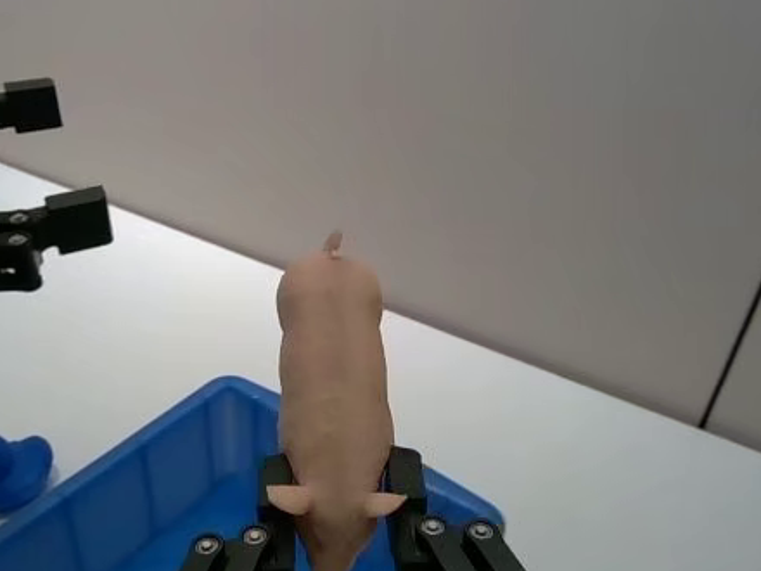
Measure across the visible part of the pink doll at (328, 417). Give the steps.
Physical size ≈ 2.7 cm
Opposite edges: (278, 422), (390, 411)
Apparent size = √((390 − 278)² + (422 − 411)²) = 113 px
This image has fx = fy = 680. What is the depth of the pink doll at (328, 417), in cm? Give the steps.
Distance = focal length × physical size ÷ apparent size = 680 × 2.7 ÷ 113 = 16.2 cm
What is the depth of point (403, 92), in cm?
51.6
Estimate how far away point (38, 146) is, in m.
0.803
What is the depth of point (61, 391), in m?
0.492
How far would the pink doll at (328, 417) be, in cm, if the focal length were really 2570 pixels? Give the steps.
Distance = focal length × physical size ÷ apparent size = 2570 × 2.7 ÷ 113 = 61.4 cm
